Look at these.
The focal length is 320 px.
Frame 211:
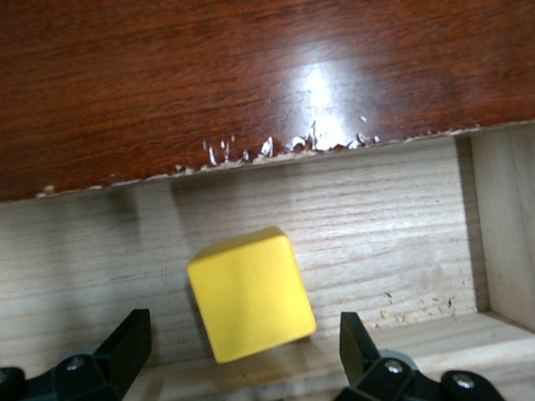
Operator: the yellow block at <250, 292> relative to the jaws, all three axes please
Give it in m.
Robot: Right: 0.002 m, then up: 0.019 m, then back: 0.012 m
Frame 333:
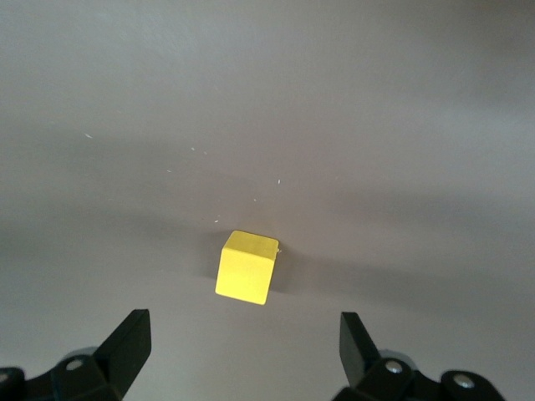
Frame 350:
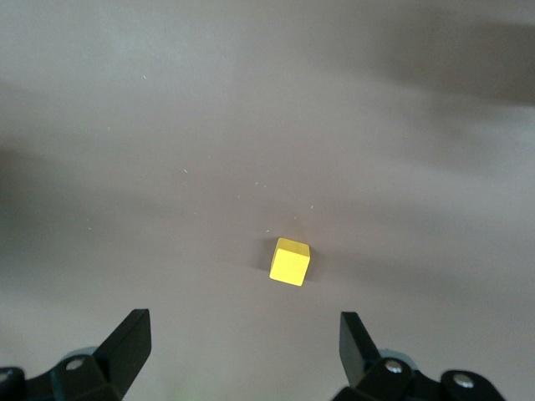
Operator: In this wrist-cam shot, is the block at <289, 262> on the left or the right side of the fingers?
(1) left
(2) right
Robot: 2
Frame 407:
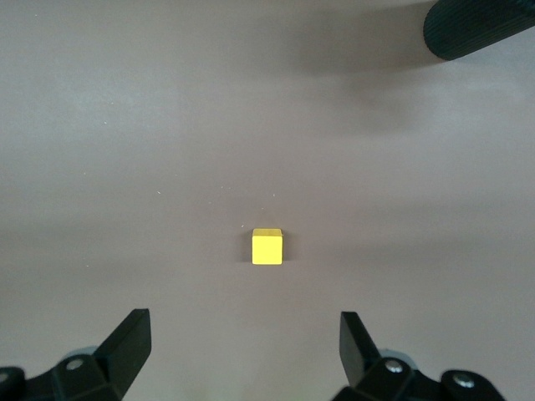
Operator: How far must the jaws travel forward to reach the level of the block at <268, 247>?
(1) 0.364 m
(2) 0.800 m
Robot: 1
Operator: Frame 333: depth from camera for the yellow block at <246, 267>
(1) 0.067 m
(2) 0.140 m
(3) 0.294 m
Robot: 3
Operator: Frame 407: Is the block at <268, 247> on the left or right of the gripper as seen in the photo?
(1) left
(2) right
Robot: 2
